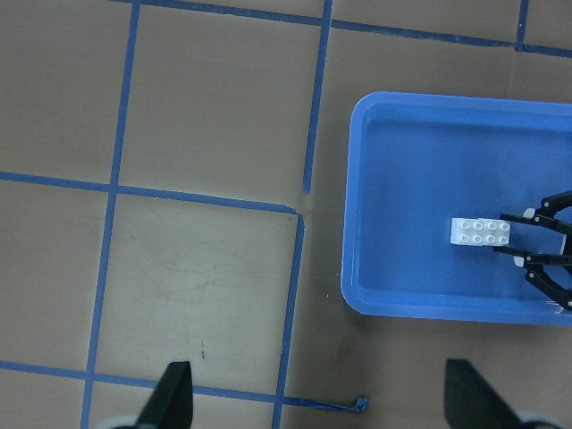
Seen from the camera, the spot at pixel x=163, y=146 lies at a depth of 0.52 metres.
The camera sees the spot at pixel x=384, y=187 at a depth of 0.52 metres.
The photo places the spot at pixel x=190, y=314 at a depth of 0.52 metres.
From the spot at pixel x=163, y=146 to the spot at pixel x=433, y=351 it is 0.43 metres.
In this image, the depth of the spot at pixel x=511, y=239 is roughly 0.52 metres.
